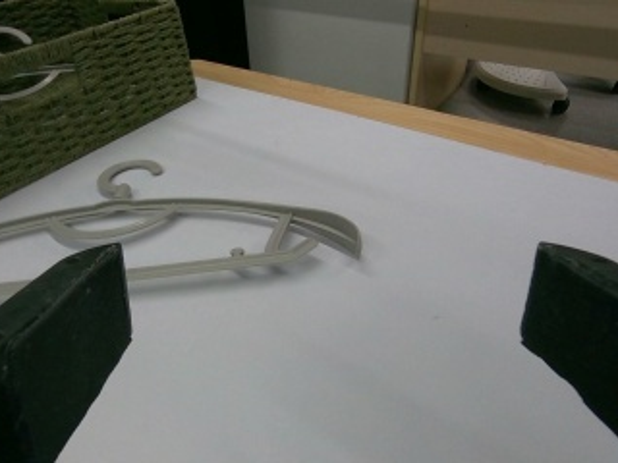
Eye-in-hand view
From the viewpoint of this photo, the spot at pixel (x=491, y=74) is 1760 millimetres away.
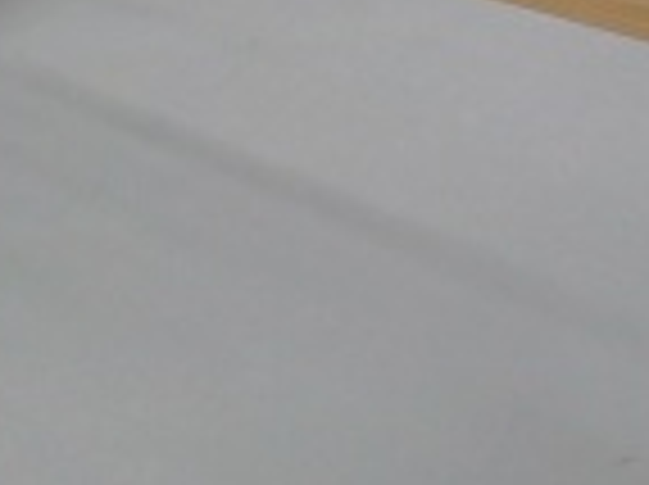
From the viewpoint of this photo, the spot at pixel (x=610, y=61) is 446 millimetres away.
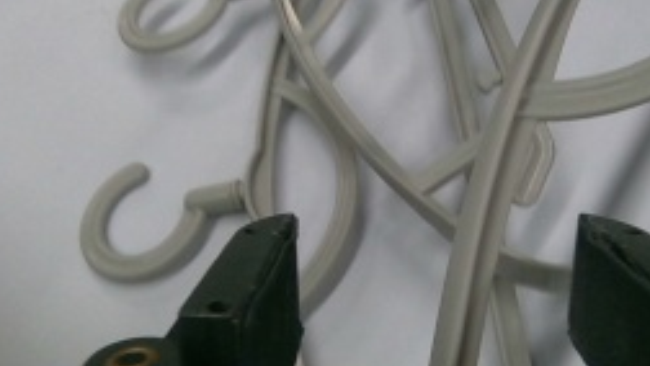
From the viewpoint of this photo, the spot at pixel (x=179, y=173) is 283 millimetres away.
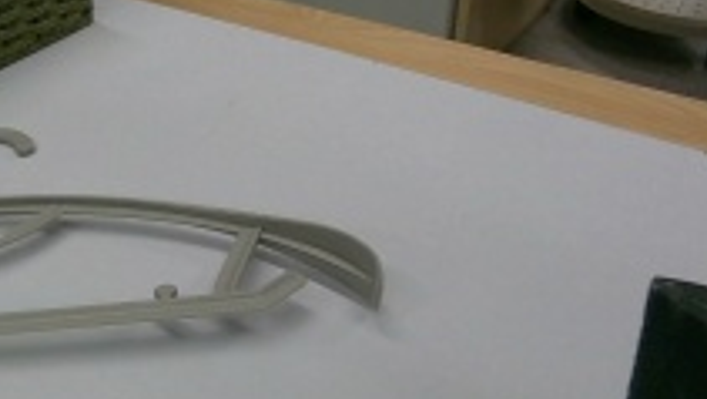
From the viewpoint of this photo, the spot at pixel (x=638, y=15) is 1848 millimetres away.
